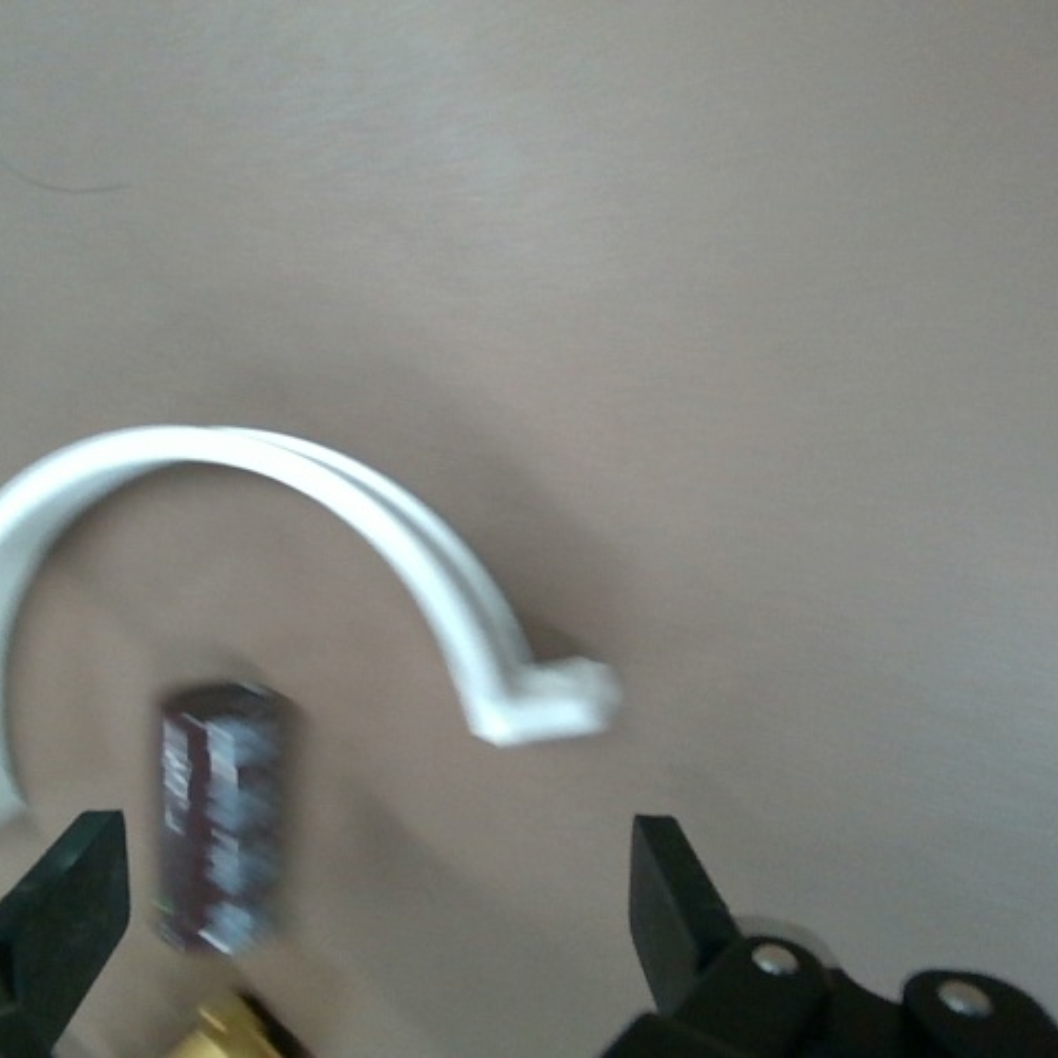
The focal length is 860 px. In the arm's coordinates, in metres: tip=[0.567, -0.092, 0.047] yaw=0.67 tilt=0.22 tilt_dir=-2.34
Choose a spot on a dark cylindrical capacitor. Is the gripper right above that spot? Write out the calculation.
Dark cylindrical capacitor: pixel (225, 814)
Going straight down, the gripper lands at: (438, 758)
Offset right in the picture: about -0.049 m
Offset up in the picture: about -0.009 m
Picture right, in the arm's axes = (cos(yaw), sin(yaw)) = (cos(0.67), sin(0.67)) = (0.784, 0.621)
Picture up, in the arm's axes = (-sin(yaw), cos(yaw)) = (-0.621, 0.784)
Move = offset right * picture right + offset up * picture up = -0.049 * (0.784, 0.621) + (-0.009) * (-0.621, 0.784) = (-0.033, -0.037) m
Target = tip + move = (0.567, -0.092) + (-0.033, -0.037) = (0.534, -0.129) m
Distance to move = sqrt((-0.033)^2 + (-0.037)^2) = 0.050 m
Lined up (within 0.02 m)? 0.050 >= 0.02, so no
